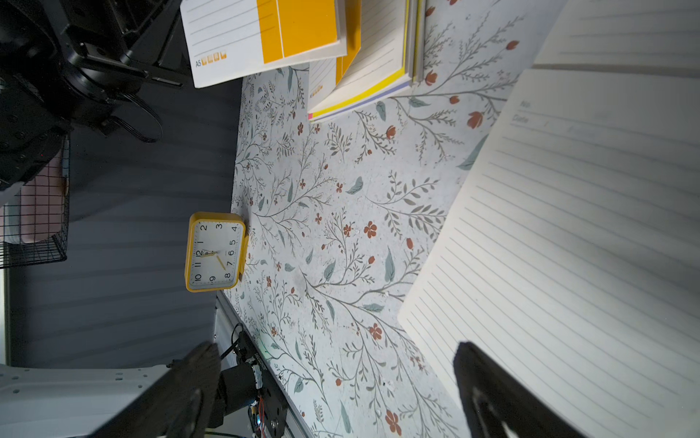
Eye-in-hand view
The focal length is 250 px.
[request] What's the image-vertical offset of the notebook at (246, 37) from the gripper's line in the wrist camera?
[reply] 11.6 cm up.
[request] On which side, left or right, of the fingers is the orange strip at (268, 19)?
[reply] Left.
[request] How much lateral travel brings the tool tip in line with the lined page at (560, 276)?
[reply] 13.1 cm to the right.
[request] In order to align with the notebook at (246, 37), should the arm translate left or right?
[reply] Left.
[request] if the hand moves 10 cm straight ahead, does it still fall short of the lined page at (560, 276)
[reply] Nope.
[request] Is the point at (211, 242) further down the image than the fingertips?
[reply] Nope.
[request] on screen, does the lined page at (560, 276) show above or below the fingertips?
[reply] Above.
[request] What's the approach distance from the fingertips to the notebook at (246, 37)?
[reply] About 15.5 cm.
